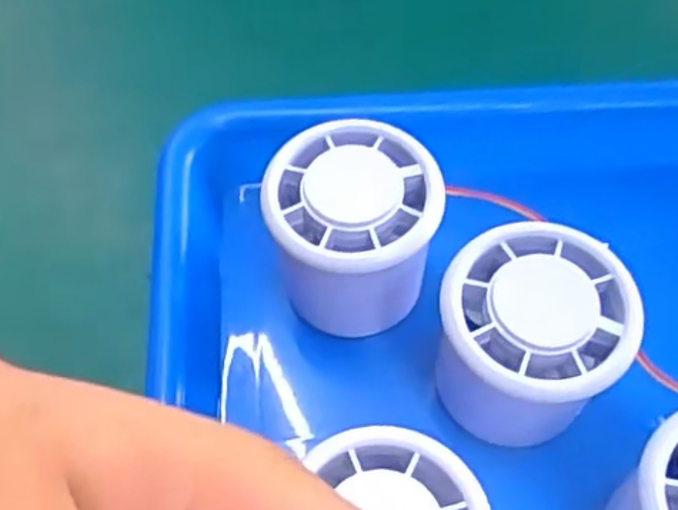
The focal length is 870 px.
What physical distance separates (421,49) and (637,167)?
0.524 ft

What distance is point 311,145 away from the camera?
281mm

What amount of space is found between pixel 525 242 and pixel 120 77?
0.25m

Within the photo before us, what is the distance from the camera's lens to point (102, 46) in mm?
432

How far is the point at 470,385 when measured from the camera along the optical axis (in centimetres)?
29.0

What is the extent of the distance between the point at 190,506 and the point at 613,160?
9.69 inches

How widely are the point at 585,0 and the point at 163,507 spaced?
1.163 ft

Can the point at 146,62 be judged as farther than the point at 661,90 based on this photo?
Yes

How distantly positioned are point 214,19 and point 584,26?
18.1 centimetres

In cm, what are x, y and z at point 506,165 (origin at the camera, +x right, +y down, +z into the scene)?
(6.4, -3.4, 33.7)

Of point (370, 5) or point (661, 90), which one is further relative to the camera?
point (370, 5)

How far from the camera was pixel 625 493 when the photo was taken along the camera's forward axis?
0.27 metres

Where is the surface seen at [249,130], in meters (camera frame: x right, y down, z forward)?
(-0.034, -0.047, 0.327)

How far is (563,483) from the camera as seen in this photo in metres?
0.28

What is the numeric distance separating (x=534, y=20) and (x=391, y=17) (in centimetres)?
7.2

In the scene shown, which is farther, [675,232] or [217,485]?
[675,232]

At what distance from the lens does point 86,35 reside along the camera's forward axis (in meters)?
0.43

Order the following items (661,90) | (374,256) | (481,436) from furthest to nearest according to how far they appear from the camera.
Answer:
(661,90)
(481,436)
(374,256)

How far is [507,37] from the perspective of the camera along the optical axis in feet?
1.48

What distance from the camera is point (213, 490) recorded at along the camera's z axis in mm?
140

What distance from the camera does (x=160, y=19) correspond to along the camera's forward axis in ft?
1.44

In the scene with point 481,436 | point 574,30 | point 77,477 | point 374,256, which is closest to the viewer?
point 77,477

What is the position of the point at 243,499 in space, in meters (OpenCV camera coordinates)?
(-0.016, 0.040, 0.139)
